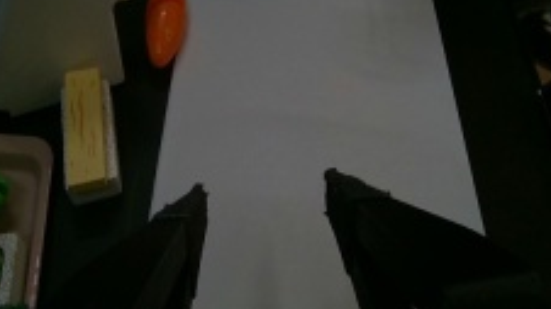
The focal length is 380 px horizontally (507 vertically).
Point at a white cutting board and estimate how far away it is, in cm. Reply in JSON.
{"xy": [288, 69], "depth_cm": 37.3}
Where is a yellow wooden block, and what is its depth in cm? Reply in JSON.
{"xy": [84, 115], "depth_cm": 28.4}
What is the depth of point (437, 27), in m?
0.427
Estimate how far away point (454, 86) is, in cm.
39.7
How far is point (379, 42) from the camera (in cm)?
40.5
